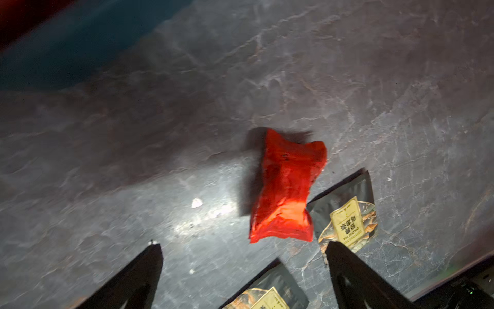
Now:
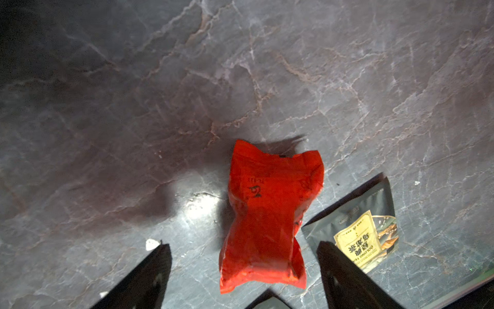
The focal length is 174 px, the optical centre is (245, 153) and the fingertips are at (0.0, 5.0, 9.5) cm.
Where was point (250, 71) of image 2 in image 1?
[281, 83]
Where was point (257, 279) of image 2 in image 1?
[278, 229]
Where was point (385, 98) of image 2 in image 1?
[366, 113]
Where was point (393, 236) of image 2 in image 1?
[373, 221]
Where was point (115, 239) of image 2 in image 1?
[172, 194]
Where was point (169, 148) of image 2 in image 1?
[222, 128]
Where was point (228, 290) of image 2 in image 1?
[256, 238]
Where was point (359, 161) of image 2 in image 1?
[348, 156]
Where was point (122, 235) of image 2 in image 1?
[178, 191]
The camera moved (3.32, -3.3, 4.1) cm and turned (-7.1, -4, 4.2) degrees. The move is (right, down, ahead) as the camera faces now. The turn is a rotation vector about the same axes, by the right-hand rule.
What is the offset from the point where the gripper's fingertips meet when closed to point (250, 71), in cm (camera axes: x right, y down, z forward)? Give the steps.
Match in image 1: (281, 83)
Lens distortion: small
Corrected for the turn = (281, 83) rotated by (7.1, 4, -4.2) degrees = (290, 52)
Parallax in x = 290 - 250 = 40 px
Pixels from centre = 290 - 245 = 45 px
Depth = (focal length · move right - pixels from centre · move ahead) / parallax = (174 · 3.32 - 45 · 4.1) / 40 = (577.68 - 184.5) / 40 = 393.18 / 40 = 9.8 cm
Right of the camera ≈ 0.3 cm
Down from the camera ≈ -4.4 cm
Offset = (right, down, depth) - fingertips = (0.3, -4.4, 9.8) - (0.0, 5.0, 9.5) = (0.3, -9.4, 0.3) cm
Between the fingers? no
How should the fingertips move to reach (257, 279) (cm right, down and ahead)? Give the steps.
Match in image 1: (278, 229)
Lens distortion: small
Corrected for the turn = (278, 229) rotated by (7.1, 4, -4.2) degrees = (294, 203)
Parallax in y = 203 - 279 = -76 px
Pixels from centre = 203 - 153 = 50 px
Depth = (focal length · move down - pixels from centre · move ahead) / parallax = (174 · (-3.3) - 50 · 4.1) / (-76) = (-574.2 - 205) / (-76) = -779.2 / (-76) = 10.3 cm
Right of the camera ≈ 0.7 cm
Down from the camera ≈ 7.0 cm
Offset = (right, down, depth) - fingertips = (0.7, 7.0, 10.3) - (0.0, 5.0, 9.5) = (0.7, 2.0, 0.8) cm
Between the fingers? no
